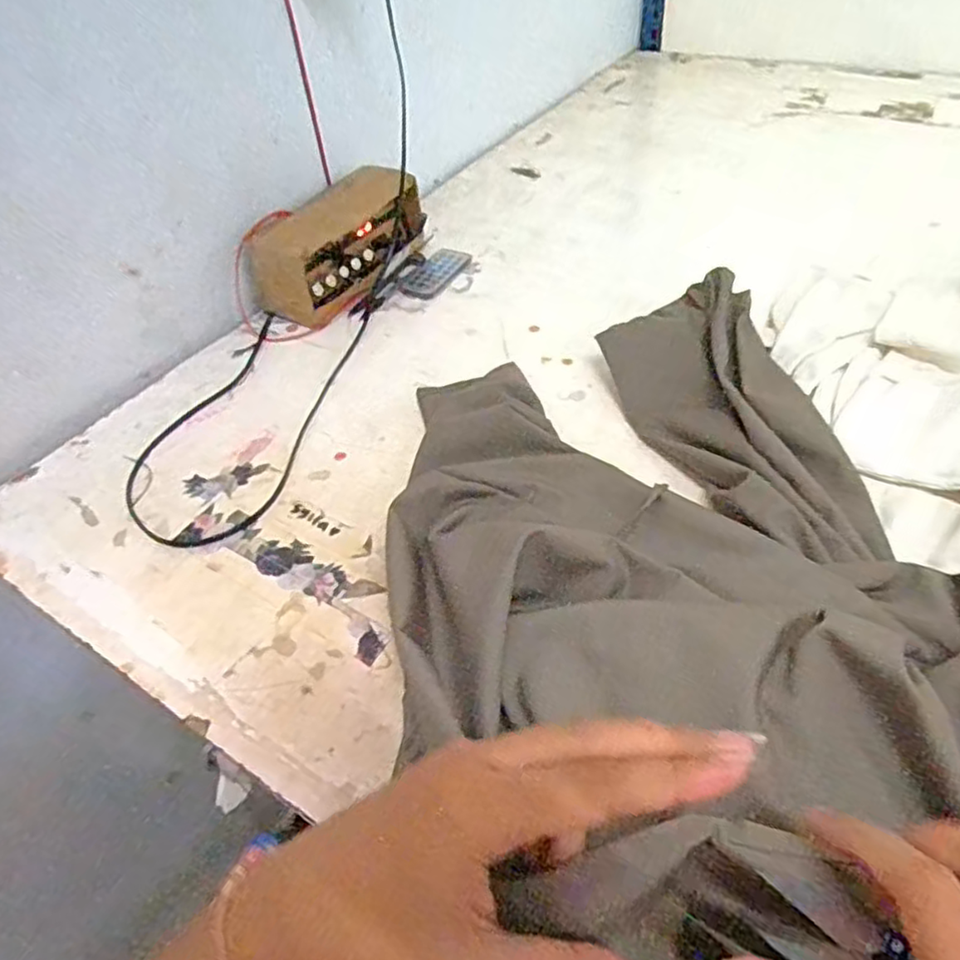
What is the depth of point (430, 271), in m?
0.687
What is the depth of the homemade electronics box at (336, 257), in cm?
66.3
